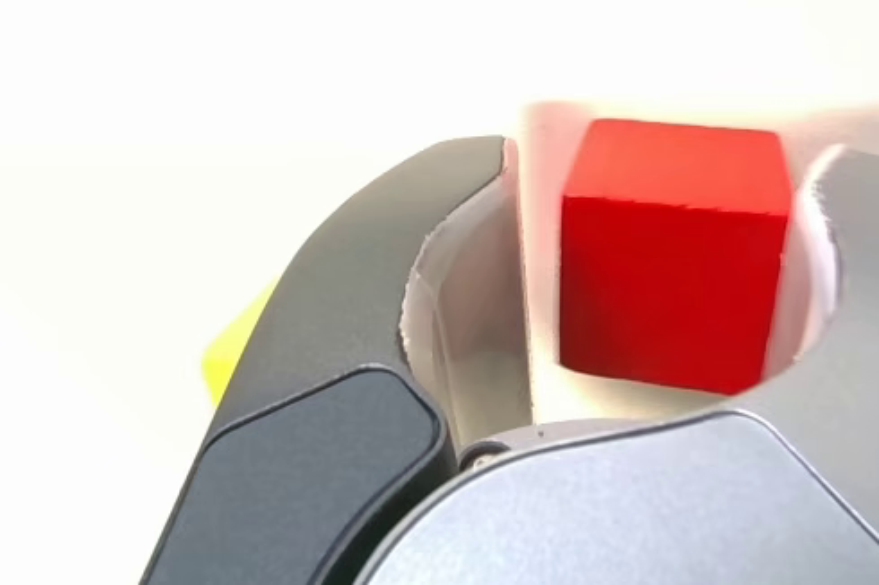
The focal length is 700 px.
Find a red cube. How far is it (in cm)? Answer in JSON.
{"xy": [673, 209], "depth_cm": 11.7}
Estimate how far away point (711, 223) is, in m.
0.116
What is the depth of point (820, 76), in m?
0.140
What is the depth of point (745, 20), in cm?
13.9
